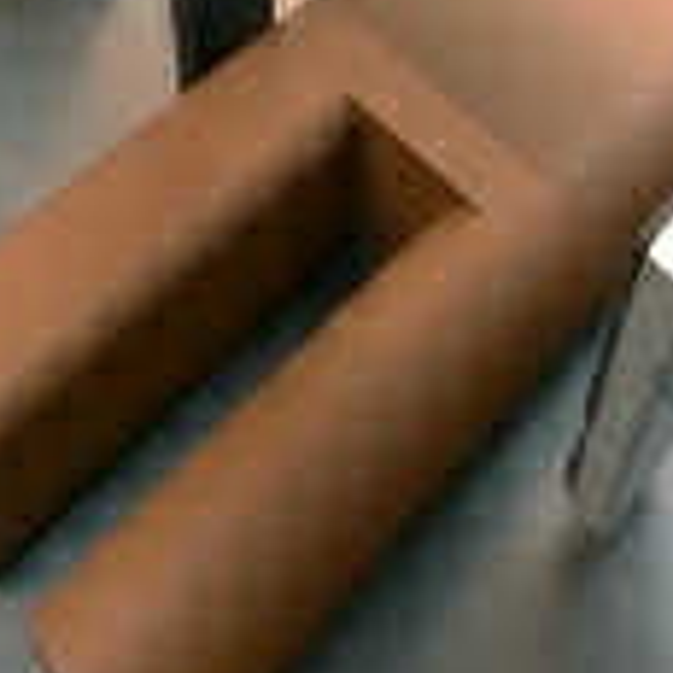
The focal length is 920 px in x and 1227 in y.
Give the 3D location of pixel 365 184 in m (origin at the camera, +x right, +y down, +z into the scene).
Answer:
(0.005, -0.019, 0.152)

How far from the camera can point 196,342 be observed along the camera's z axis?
141 millimetres

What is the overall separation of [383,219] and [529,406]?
33 millimetres

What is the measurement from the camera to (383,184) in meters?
0.149

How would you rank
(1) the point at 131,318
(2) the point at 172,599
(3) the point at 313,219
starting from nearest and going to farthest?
(2) the point at 172,599 < (1) the point at 131,318 < (3) the point at 313,219

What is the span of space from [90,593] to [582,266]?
0.257 ft

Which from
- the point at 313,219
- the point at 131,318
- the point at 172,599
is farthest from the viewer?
the point at 313,219

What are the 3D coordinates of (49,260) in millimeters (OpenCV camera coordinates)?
(-40, -8, 130)

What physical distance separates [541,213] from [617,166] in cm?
1.6

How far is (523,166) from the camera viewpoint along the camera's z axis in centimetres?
13.9

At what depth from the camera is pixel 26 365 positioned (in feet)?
0.399

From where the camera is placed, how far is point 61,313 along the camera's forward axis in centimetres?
12.5

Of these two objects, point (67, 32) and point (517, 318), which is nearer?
point (517, 318)

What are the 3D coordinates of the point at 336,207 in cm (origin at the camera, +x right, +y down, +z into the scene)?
(0.0, -1.6, 15.3)

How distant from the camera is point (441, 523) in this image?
0.136m

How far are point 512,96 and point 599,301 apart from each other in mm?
28

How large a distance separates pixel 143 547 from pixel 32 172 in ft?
0.276

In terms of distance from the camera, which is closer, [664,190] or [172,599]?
[172,599]

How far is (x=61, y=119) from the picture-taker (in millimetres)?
181

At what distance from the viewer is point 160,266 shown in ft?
0.431

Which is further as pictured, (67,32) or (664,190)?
(67,32)

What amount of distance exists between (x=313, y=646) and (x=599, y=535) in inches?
1.73

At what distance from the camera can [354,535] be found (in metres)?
0.116
